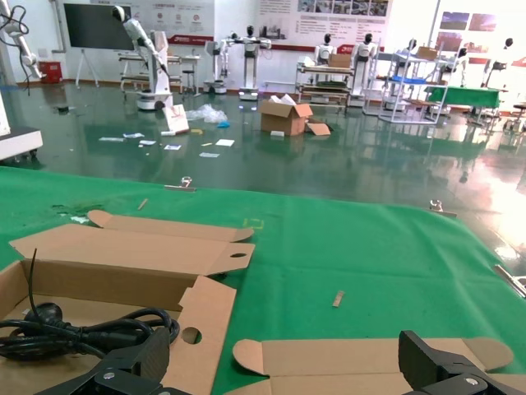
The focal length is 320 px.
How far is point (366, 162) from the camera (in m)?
3.321
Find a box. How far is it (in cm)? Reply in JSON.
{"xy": [285, 118], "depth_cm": 393.9}
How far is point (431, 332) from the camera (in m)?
0.402
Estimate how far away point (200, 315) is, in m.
0.324
